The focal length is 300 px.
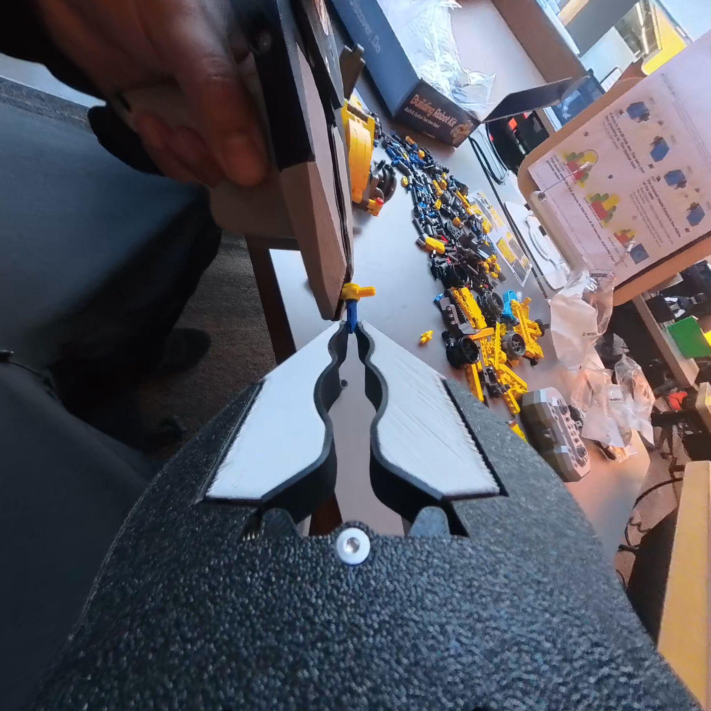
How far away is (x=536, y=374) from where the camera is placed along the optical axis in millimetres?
435

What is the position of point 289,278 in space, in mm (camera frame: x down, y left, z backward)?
(-58, 50, -226)

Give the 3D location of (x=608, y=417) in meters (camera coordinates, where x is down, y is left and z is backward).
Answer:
(0.099, -0.403, -0.475)

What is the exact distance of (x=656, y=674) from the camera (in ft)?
0.137

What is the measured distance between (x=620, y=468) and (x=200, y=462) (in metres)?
0.663

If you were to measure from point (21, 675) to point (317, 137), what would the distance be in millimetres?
290

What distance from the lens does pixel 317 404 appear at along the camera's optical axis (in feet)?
0.286

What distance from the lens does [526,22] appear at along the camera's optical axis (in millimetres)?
629

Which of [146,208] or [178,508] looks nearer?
[178,508]

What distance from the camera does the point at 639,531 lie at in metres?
1.589

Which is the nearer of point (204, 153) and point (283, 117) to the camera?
point (283, 117)

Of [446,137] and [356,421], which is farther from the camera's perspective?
[446,137]

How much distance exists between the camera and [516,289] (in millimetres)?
516

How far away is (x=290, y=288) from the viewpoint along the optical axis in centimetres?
22.4

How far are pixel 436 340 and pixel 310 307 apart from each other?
148 millimetres

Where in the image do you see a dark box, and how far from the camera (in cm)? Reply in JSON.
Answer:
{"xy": [434, 111], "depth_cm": 46.6}

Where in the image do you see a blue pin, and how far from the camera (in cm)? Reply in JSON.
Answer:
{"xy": [351, 313], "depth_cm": 14.6}

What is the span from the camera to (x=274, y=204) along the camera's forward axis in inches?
5.22

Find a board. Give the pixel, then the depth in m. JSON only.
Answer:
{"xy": [623, 165], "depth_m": 0.526}

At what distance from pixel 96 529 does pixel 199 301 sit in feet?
2.594
